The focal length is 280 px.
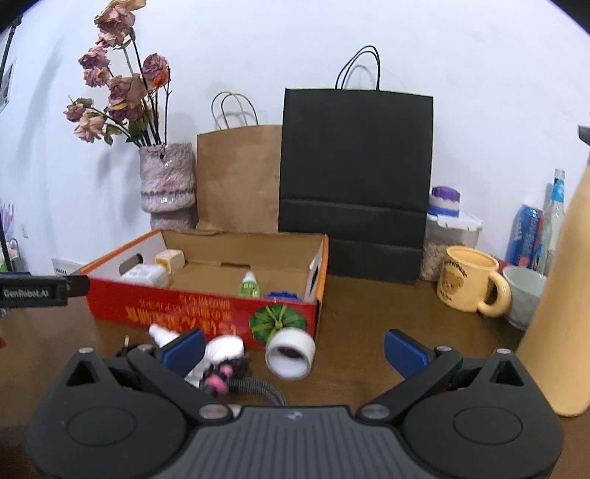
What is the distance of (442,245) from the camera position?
0.432 meters

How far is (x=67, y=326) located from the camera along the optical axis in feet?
0.927

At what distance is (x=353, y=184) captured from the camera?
442 mm

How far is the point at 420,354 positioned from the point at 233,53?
672 millimetres

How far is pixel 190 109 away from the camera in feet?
1.919

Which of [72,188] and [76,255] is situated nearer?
[72,188]

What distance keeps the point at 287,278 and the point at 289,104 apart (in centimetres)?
30.1

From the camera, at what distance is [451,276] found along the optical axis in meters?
0.371

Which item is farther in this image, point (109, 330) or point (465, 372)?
point (109, 330)

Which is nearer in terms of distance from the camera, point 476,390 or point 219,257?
point 476,390

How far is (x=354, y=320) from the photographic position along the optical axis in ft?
1.138

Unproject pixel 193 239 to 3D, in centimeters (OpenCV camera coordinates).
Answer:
(-19.3, -0.2, 50.3)

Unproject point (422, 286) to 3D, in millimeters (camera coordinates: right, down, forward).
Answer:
(225, 78, 442)

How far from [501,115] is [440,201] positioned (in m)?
0.283

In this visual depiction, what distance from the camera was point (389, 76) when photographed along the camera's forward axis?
465 mm

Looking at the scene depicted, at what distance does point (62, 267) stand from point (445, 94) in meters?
1.499

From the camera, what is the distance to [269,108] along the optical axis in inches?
21.52

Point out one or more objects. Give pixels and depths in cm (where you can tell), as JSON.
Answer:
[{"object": "pink-tipped cable", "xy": [236, 380]}, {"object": "white tape roll", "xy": [290, 354]}, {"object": "red cardboard box", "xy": [206, 308], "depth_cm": 27.1}, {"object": "black bag", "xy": [354, 180], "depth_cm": 44.0}, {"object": "yellow mug", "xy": [469, 285], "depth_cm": 34.8}]
